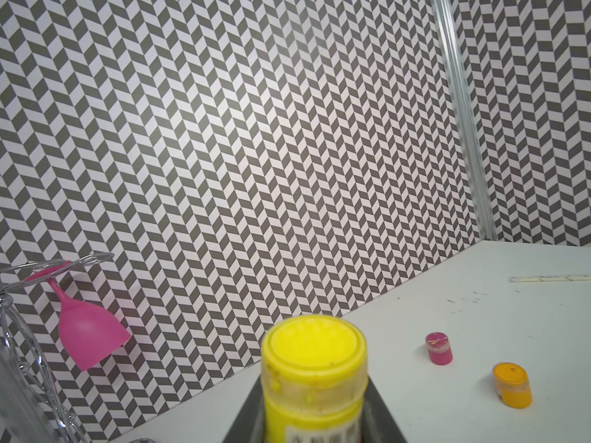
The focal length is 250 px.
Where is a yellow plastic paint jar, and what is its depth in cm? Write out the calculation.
Pixel: (315, 362)
Opposite edges: (261, 378), (367, 378)
Span in pixels = 367 - 261 = 106 px
Real span ≈ 3.0 cm
Depth = focal length * real span / span in pixels = 250 * 3.0 / 106 = 7.1 cm
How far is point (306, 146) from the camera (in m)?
0.59
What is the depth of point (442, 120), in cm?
69.9
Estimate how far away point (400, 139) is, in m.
0.67
